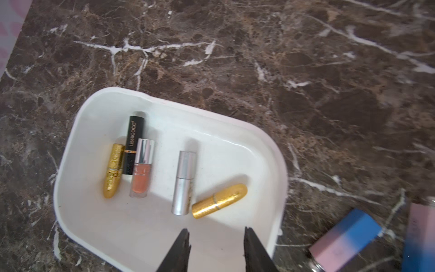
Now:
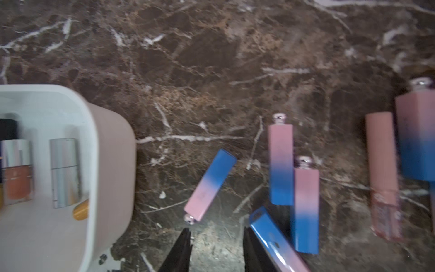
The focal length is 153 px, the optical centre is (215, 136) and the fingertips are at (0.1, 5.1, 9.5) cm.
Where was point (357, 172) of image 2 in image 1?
out of view
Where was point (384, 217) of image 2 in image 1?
out of view
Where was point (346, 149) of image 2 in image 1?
out of view
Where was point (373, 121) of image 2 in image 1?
out of view
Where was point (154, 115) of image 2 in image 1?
[285, 154]
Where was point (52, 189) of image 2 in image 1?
[172, 195]
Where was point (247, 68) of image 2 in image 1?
[396, 138]
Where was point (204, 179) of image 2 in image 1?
[343, 238]
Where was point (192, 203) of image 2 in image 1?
[326, 256]
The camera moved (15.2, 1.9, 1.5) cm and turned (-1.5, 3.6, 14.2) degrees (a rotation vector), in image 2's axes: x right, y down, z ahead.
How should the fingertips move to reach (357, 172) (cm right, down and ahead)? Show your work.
In image 1: out of view, so can't triangulate
Depth by eye ≈ 14.8 cm
Right of the camera ≈ 13.8 cm
Down from the camera ≈ 3.3 cm
Offset = (right, down, depth) − fingertips = (13.8, 3.3, 14.8) − (0.1, 5.1, 9.5) = (13.7, -1.8, 5.3) cm
Is that point where the fingertips would close? no
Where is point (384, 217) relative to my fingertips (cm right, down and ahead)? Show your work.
In image 1: out of view, so can't triangulate
Depth by eye ≈ 13.0 cm
Right of the camera ≈ 14.5 cm
Down from the camera ≈ 6.4 cm
Offset = (right, down, depth) − fingertips = (14.5, 6.4, 13.0) − (0.1, 5.1, 9.5) = (14.4, 1.3, 3.5) cm
Is that point where the fingertips would close? no
